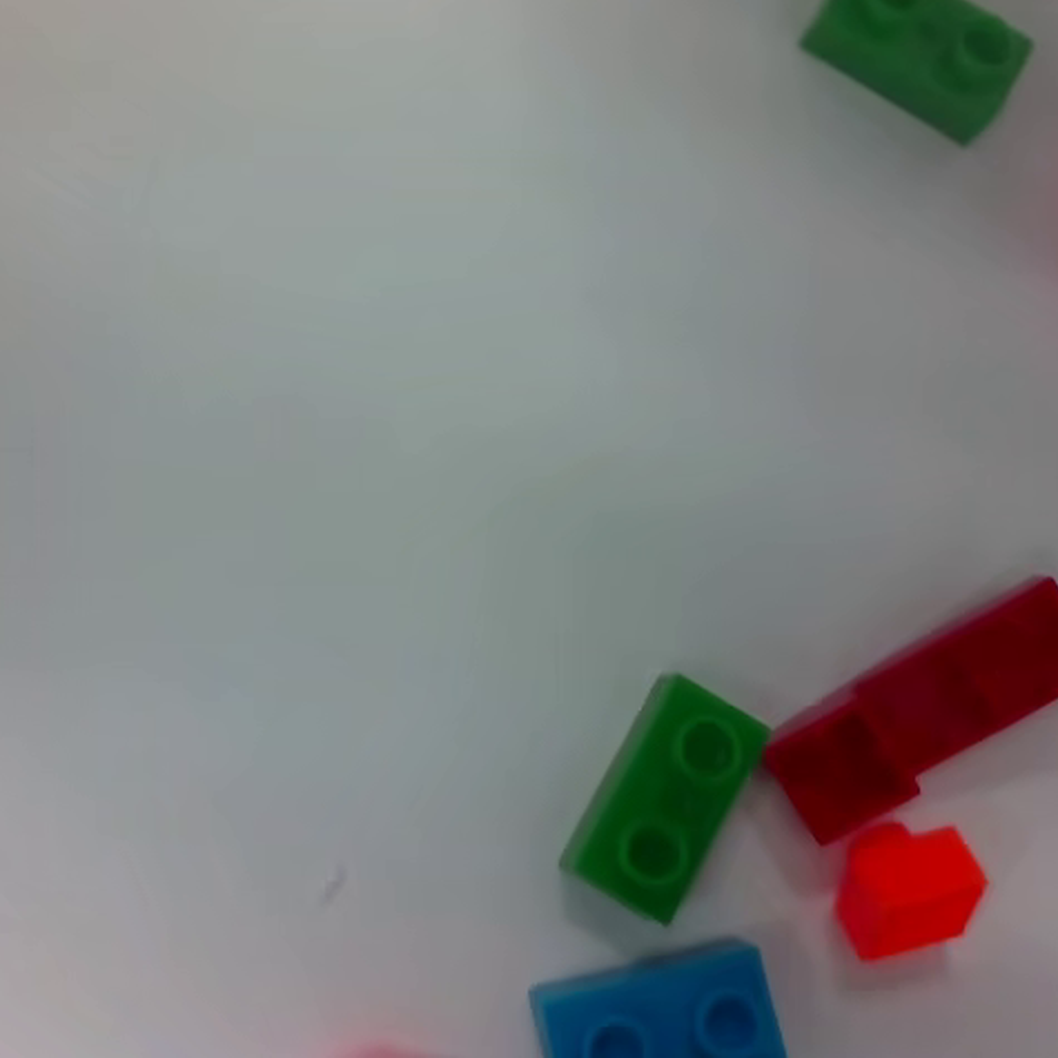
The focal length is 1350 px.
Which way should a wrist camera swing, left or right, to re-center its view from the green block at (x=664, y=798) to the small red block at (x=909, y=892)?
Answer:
Right.
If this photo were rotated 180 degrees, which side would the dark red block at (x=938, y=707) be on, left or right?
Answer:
Left.
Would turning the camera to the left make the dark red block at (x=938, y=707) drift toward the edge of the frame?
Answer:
Yes.
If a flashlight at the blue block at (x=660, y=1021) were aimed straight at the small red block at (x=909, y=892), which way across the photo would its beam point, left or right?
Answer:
Right.
